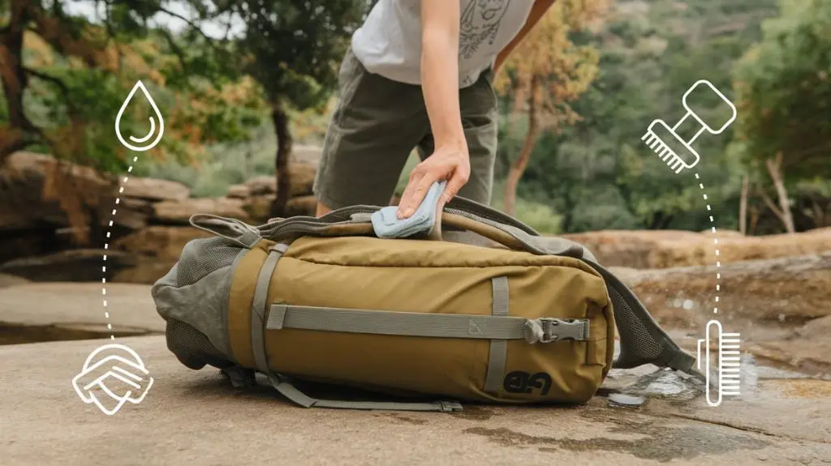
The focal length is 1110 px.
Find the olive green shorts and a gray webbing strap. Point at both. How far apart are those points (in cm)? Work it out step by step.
Olive green shorts: at (393, 136), depth: about 201.0 cm
Gray webbing strap: at (428, 324), depth: about 148.5 cm
Offset in the image plane: about 30.4 cm
Depth offset = 201.0 - 148.5 = 52.5 cm
Distance = sqrt(offset in the image plane^2 + depth offset^2) = sqrt(30.4^2 + 52.5^2) = 60.7 cm
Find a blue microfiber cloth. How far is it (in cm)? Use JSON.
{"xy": [415, 220], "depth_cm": 157.2}
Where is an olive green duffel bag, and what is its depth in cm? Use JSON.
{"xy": [406, 310], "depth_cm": 149.0}
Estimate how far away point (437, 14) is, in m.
1.655
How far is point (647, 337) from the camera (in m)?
1.669
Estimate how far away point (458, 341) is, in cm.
149.0
